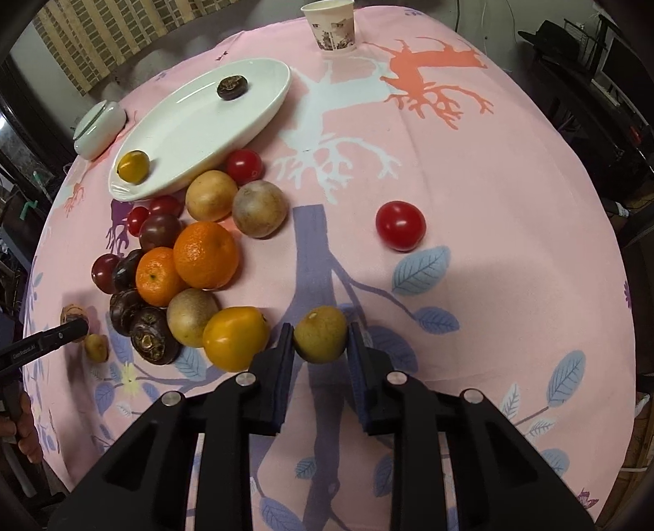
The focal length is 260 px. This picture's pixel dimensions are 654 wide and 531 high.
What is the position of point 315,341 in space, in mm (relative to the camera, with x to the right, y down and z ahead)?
(-5, 33, 108)

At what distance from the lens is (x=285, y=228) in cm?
18.2

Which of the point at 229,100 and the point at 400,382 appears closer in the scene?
the point at 400,382

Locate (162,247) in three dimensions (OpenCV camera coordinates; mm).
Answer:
(-123, -14, 161)

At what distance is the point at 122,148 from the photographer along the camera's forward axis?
0.243 meters

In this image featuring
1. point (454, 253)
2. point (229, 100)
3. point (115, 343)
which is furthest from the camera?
point (229, 100)

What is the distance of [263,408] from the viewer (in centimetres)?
6.9

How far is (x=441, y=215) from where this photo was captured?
161 millimetres

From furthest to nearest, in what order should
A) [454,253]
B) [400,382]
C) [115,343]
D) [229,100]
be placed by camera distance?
[229,100] → [115,343] → [454,253] → [400,382]

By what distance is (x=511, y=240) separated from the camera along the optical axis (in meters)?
0.143

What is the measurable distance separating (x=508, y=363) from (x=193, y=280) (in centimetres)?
20.6

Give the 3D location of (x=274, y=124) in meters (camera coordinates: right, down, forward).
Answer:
(-0.054, -0.145, 0.229)

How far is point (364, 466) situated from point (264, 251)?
0.521 feet

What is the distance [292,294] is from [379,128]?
0.158m

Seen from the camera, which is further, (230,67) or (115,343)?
(230,67)

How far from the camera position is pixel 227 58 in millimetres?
325

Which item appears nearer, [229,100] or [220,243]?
[220,243]

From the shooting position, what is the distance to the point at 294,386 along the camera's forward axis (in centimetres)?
14.2

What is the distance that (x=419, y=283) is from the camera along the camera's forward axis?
151mm

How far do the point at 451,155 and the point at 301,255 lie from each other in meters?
0.143

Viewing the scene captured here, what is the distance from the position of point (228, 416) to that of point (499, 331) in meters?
0.150

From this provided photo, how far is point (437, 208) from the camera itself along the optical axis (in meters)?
0.163

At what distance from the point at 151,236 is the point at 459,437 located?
22.7cm
